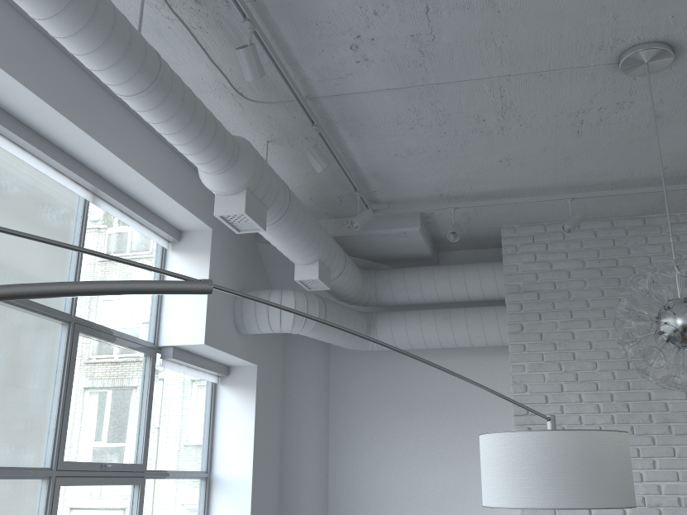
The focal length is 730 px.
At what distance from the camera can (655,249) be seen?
5.34 m

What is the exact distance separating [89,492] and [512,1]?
115ft

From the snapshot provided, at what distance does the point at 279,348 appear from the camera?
6.05 meters

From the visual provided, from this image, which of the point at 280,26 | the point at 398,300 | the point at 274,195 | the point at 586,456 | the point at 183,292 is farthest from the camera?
the point at 398,300

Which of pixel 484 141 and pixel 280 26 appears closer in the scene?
pixel 280 26

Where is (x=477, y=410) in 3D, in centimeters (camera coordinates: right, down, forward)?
(108, 123, 592)

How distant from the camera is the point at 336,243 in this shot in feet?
16.8

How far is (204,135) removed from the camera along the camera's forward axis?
10.6 ft

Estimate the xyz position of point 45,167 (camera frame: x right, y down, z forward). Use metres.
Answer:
(-1.50, -0.45, 3.72)

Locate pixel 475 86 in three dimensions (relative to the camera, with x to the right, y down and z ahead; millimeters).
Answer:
(668, -864, 3658)

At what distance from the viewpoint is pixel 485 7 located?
304 centimetres

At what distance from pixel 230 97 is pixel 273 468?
10.3ft

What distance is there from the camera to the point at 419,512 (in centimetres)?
582

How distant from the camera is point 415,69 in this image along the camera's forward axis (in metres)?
3.52

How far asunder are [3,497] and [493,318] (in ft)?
60.3

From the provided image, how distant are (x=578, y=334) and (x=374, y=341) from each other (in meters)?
3.95

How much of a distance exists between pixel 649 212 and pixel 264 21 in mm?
3518

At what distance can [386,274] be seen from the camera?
5953mm

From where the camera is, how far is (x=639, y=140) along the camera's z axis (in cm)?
422

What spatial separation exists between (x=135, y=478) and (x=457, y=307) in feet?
9.72

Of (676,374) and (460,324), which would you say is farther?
(460,324)

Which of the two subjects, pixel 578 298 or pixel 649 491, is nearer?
pixel 649 491

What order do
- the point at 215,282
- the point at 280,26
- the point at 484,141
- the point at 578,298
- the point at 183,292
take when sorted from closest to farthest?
the point at 183,292
the point at 280,26
the point at 484,141
the point at 215,282
the point at 578,298
